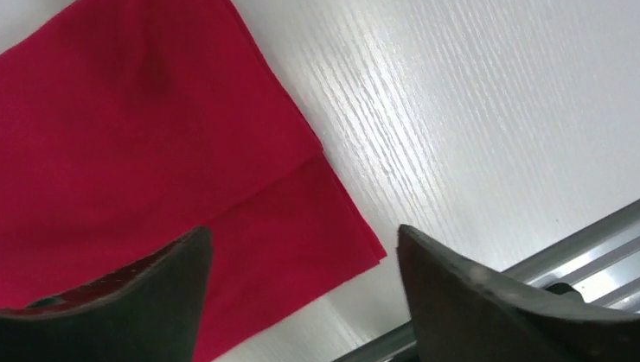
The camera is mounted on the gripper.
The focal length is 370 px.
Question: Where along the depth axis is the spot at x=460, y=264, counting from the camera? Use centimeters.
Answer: Roughly 10.2 centimeters.

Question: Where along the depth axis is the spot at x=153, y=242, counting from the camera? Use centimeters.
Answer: Roughly 20.3 centimeters.

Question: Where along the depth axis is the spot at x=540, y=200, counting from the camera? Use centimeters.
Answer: Roughly 22.3 centimeters.

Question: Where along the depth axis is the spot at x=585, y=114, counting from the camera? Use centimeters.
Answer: Roughly 21.2 centimeters.

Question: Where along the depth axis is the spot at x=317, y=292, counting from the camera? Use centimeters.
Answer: Roughly 22.1 centimeters.

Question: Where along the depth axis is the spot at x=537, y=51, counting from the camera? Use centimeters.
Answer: Roughly 19.9 centimeters.

